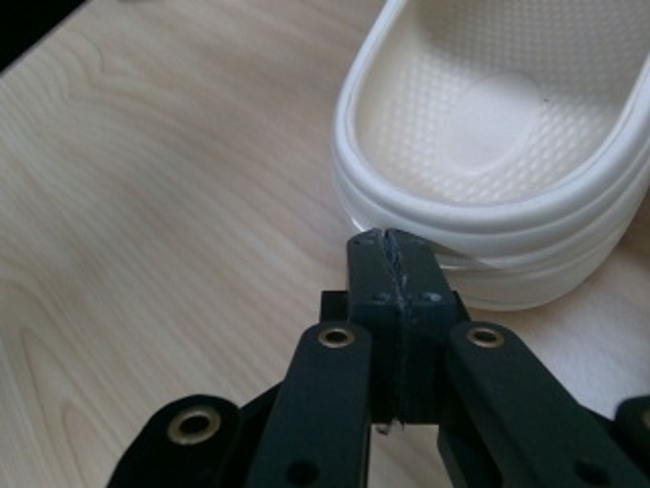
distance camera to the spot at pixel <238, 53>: 24.9 centimeters
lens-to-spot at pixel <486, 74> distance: 15.7 centimeters
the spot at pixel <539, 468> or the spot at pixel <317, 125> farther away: the spot at pixel <317, 125>
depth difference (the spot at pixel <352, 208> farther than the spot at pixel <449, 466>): 5.3 centimeters
